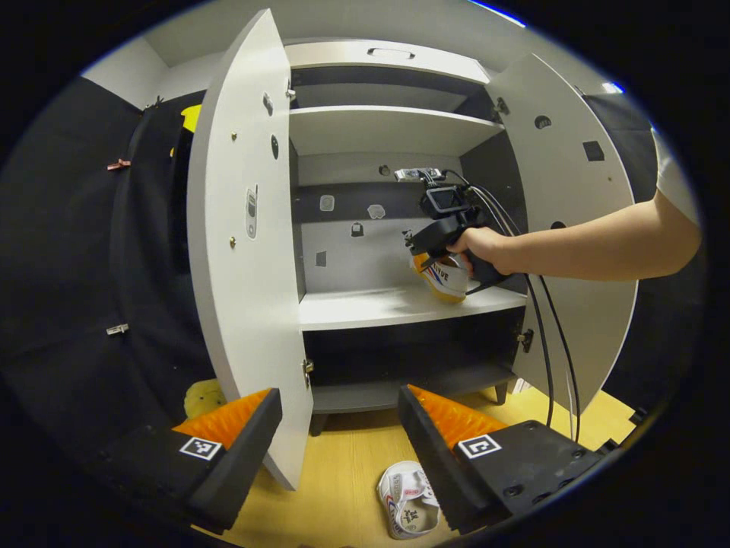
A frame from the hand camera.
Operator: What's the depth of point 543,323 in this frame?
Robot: Roughly 0.367 m.
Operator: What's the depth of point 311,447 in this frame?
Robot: Roughly 0.384 m.
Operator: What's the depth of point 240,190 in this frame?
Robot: Roughly 0.170 m.
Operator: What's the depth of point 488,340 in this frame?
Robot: Roughly 0.566 m.
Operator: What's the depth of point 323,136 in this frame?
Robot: Roughly 0.492 m.
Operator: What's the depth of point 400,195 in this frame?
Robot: Roughly 0.634 m.
